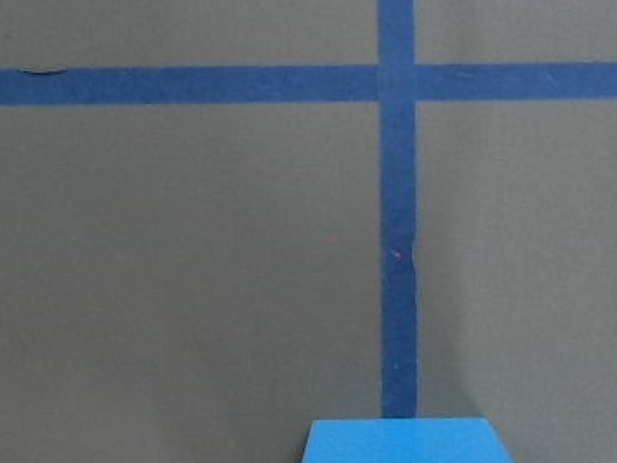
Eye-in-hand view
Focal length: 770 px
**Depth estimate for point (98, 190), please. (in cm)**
21.5 centimeters

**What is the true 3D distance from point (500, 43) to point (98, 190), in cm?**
11.6 centimeters

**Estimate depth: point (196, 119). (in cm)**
21.2 centimeters

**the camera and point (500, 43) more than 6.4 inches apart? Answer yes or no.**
yes

